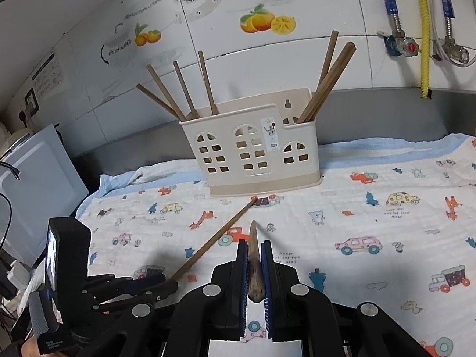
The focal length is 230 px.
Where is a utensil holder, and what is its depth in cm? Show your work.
Position in the image: (250, 148)
Edges: (194, 155), (315, 135)
Span in the image = √((315 − 194)² + (155 − 135)²) = 123 px
Physical span ≈ 18.7 cm
Depth = focal length × physical span / span in the image = 230 × 18.7 / 123 = 35.0 cm
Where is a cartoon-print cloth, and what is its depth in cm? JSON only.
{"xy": [432, 239], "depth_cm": 20.7}
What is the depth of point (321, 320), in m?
0.062
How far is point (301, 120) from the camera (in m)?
0.290
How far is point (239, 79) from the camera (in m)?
0.404
